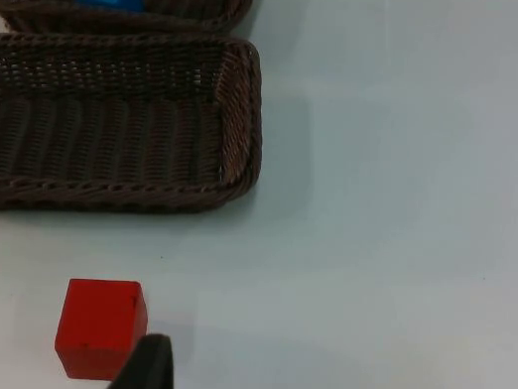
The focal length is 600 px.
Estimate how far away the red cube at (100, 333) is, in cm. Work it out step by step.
Real size ~ 6.7 cm
Opposite edges: (98, 379), (104, 281)
Size in the image = sqrt((104 - 98)**2 + (379 - 281)**2) = 98 px
Distance from the camera = focal length * real size / size in the image = 600 * 6.7 / 98 = 41.0 cm
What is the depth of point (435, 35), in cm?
64.1
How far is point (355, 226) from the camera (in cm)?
48.3
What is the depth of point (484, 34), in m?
0.64
